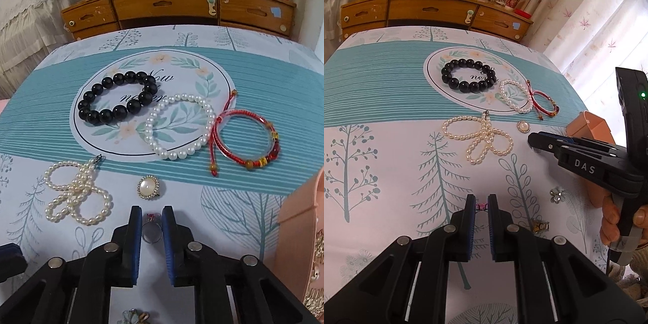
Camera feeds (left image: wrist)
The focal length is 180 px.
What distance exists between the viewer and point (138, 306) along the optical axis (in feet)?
0.318

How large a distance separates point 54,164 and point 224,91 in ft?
0.661

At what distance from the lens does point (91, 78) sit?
0.784 ft

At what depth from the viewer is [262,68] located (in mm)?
205

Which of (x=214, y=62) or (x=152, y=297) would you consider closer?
(x=152, y=297)

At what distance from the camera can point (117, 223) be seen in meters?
0.130

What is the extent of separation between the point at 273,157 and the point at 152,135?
4.28 inches

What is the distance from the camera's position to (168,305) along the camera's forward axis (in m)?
0.096

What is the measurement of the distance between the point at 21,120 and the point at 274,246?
0.362 metres

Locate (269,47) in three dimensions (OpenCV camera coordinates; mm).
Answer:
(202, -213, 240)

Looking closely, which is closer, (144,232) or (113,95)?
(144,232)

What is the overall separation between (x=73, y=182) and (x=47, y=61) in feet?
1.258

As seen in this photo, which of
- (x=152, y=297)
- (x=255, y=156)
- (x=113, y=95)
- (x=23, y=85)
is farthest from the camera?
(x=23, y=85)

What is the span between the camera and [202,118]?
169 millimetres

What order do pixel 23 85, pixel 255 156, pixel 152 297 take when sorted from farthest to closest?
pixel 23 85 → pixel 255 156 → pixel 152 297

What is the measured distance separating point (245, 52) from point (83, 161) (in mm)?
284

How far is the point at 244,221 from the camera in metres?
0.118

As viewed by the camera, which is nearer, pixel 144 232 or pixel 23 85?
pixel 144 232

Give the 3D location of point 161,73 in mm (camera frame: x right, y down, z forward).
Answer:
(1, -116, 216)

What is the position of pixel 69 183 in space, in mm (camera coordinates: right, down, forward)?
(-86, 20, 153)

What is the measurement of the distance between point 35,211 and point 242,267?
18.1 centimetres

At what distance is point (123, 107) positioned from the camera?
17.6 cm

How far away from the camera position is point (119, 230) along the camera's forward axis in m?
0.095
